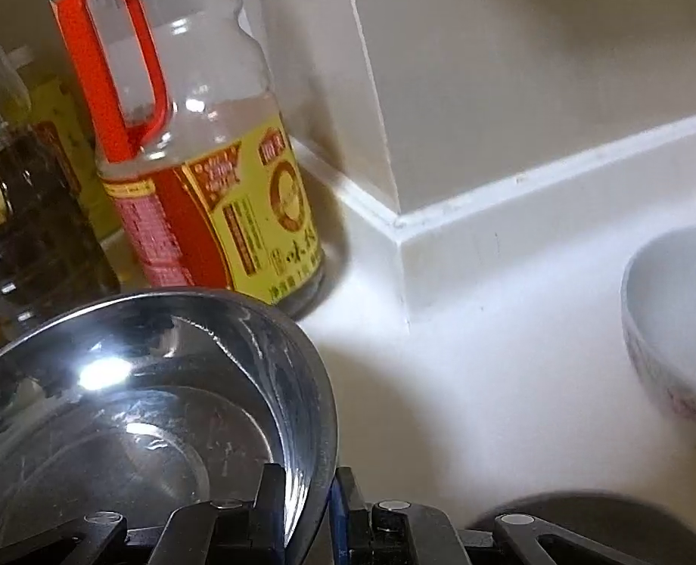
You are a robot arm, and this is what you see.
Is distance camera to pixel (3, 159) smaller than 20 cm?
Nope.
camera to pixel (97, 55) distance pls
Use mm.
248 mm.
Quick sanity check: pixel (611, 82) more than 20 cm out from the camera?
Yep.
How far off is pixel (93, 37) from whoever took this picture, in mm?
243 mm.
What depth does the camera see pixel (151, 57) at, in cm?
26.4 cm.
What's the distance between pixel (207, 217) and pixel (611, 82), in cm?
26.6 cm.
